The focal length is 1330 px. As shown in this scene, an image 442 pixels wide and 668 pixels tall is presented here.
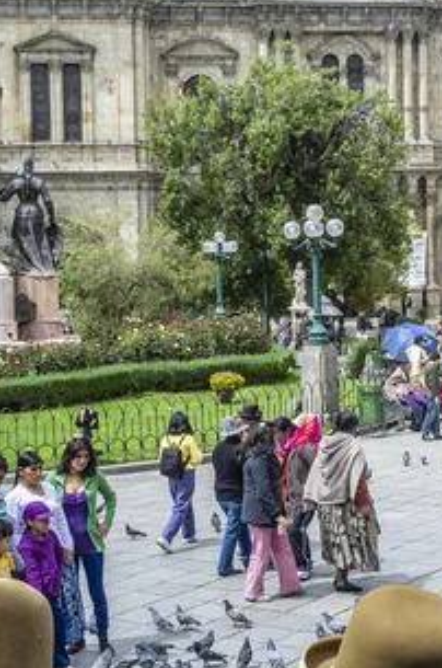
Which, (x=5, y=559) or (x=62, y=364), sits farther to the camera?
(x=62, y=364)

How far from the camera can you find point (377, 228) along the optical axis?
120 ft

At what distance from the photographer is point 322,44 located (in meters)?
50.2

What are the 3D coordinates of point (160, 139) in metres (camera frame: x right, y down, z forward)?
(-1.67, -5.42, 37.07)

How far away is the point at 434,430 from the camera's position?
751 inches

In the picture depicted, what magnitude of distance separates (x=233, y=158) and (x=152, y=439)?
18795 millimetres

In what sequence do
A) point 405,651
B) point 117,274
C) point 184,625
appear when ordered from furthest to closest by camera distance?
point 117,274 → point 184,625 → point 405,651

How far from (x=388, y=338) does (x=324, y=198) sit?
11.1 m

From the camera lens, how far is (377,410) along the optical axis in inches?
786

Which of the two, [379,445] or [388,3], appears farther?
[388,3]

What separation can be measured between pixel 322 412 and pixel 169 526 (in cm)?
804

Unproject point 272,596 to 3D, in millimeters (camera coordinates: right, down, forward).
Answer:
(399, 2031, 10341)

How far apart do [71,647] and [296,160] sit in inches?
1102

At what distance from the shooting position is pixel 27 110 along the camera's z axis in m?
47.7

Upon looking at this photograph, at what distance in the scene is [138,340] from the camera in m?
24.8

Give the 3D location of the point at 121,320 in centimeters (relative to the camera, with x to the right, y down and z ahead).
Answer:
(-234, -31, 3147)

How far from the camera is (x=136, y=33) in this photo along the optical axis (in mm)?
47986

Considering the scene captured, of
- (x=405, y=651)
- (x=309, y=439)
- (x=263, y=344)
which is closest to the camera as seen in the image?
(x=405, y=651)

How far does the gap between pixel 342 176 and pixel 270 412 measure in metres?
16.1

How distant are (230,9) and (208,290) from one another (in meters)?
17.1

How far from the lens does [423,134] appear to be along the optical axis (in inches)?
1978

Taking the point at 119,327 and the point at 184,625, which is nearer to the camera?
the point at 184,625

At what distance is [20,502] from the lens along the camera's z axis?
27.0 ft
